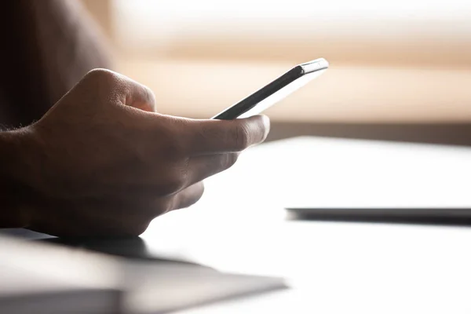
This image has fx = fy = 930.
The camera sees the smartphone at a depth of 60.6 cm.
